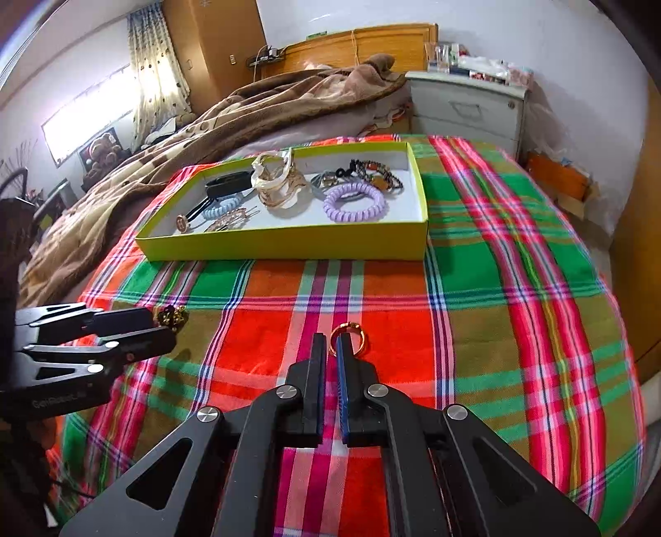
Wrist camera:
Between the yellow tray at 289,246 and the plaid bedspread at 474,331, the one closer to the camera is the plaid bedspread.
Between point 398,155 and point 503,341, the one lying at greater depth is point 398,155.
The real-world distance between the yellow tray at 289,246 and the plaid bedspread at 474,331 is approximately 132 mm.
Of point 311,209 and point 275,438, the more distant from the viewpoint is point 311,209.
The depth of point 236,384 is 130 mm.
